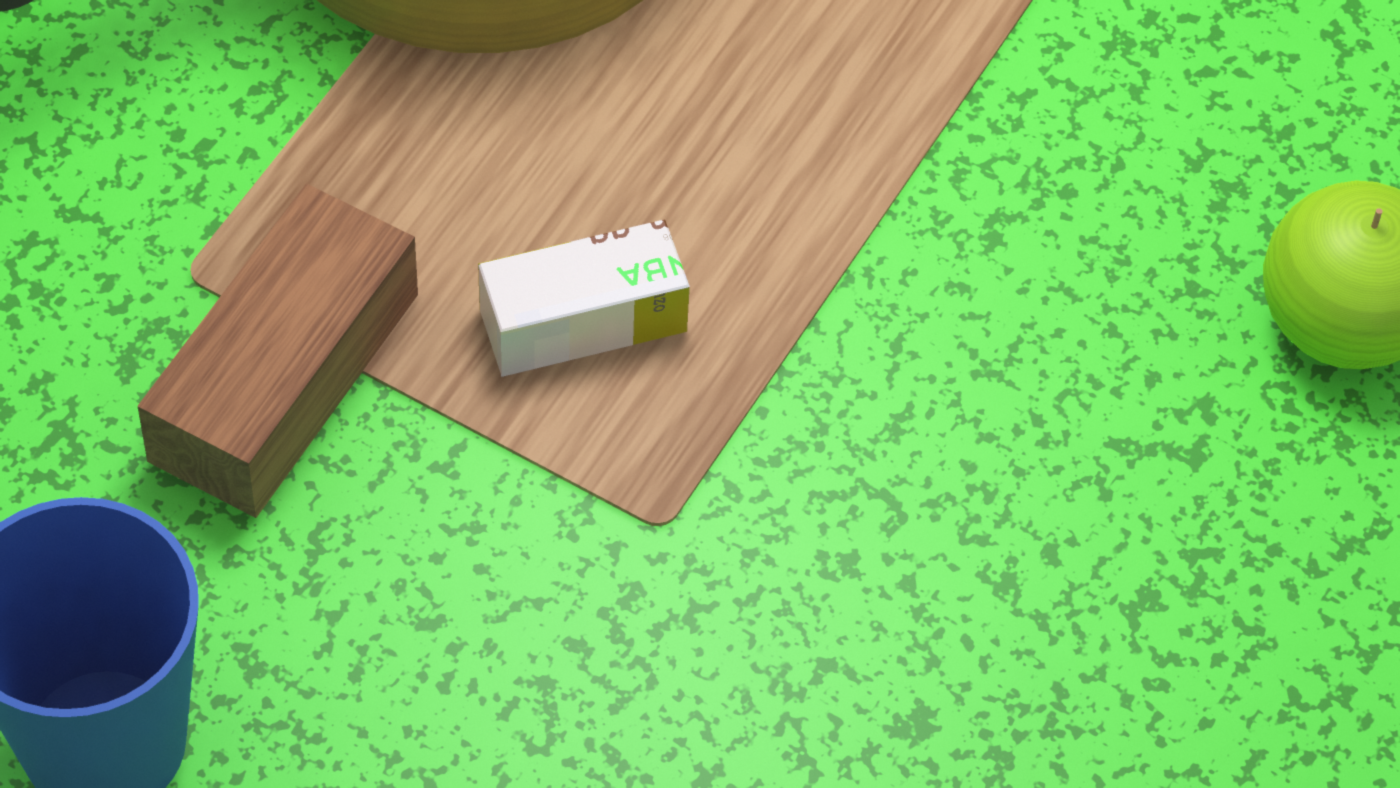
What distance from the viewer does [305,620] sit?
4.667 ft

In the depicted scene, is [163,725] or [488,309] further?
[488,309]

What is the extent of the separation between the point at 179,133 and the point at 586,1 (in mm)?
173

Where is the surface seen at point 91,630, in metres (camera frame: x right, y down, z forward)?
(-0.220, 0.086, 1.383)

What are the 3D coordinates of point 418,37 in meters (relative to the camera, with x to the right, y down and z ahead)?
(-0.115, -0.145, 1.554)

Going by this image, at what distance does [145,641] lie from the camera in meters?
1.381

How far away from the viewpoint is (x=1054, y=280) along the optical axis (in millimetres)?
1513

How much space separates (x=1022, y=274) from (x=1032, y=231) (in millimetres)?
21

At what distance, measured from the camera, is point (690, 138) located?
154.1 cm

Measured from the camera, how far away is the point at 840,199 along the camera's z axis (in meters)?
1.527

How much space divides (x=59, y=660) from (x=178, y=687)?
91 mm

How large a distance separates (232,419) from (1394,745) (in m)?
0.446

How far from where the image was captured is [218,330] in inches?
56.58

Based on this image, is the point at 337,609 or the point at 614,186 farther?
the point at 614,186

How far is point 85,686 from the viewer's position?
140.1 cm

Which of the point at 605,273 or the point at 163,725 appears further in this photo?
the point at 605,273

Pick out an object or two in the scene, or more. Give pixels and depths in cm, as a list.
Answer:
- cup (95,644): 139.0 cm

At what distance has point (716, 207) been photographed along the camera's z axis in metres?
1.523
